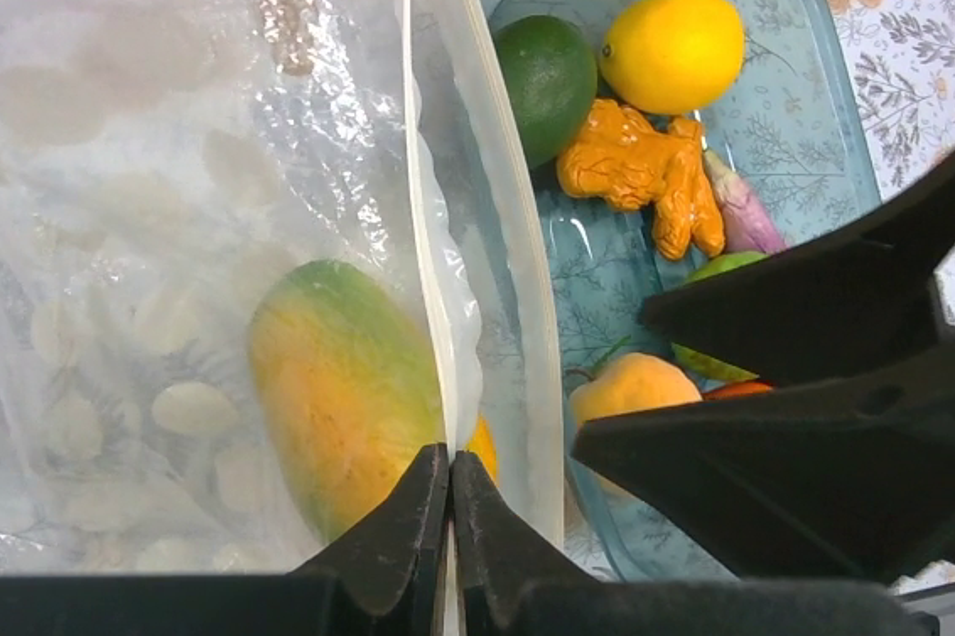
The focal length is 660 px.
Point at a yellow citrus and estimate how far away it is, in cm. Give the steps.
Position in the image: (674, 49)
Endpoints: (611, 83), (739, 19)
Span in pixels = sqrt((739 - 611)^2 + (83 - 19)^2) = 143 px
Real span ≈ 7.9 cm
Depth = focal length * real span / span in pixels = 660 * 7.9 / 143 = 36.5 cm
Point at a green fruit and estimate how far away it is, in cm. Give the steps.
Position in the image: (545, 58)
Endpoints: (534, 15), (569, 141)
Span in pixels = sqrt((569 - 534)^2 + (141 - 15)^2) = 131 px
Real span ≈ 6.5 cm
Depth = focal length * real span / span in pixels = 660 * 6.5 / 131 = 32.7 cm
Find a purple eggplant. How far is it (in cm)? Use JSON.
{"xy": [748, 226], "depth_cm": 41.0}
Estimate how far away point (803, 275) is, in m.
0.216
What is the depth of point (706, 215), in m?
0.405
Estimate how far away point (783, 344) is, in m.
0.231
